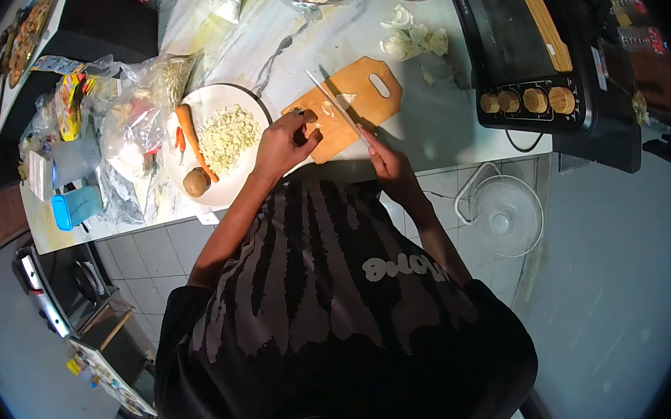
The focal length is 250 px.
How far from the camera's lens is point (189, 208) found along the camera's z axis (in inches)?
19.86

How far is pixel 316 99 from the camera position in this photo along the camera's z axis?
43.8 cm

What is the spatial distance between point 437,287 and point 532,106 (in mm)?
334

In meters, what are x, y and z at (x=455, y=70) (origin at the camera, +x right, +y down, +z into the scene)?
(0.275, -0.314, 0.445)

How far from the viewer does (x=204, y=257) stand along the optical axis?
37.9 centimetres

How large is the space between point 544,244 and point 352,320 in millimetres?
2220

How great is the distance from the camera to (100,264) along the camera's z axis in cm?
149.6

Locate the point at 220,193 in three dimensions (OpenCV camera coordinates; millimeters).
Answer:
(-249, -36, 493)

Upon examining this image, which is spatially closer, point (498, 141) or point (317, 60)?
point (317, 60)

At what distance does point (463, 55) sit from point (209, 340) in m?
0.682

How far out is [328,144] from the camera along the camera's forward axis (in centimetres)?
47.3

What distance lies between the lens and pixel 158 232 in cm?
153.3

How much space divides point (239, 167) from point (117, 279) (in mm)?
2264

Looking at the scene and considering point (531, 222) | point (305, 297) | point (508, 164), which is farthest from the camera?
point (508, 164)

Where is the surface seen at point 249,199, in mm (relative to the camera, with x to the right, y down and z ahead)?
(-151, -17, 416)

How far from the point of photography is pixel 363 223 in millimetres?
305

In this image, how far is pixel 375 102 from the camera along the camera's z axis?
0.451m

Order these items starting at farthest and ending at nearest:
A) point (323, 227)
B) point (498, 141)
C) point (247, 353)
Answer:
point (498, 141)
point (323, 227)
point (247, 353)

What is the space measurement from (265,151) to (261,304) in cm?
28.5

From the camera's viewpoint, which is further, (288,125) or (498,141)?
(498,141)

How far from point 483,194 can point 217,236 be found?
4.902ft

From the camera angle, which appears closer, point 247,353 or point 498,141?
point 247,353

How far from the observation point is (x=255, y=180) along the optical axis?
1.374 ft
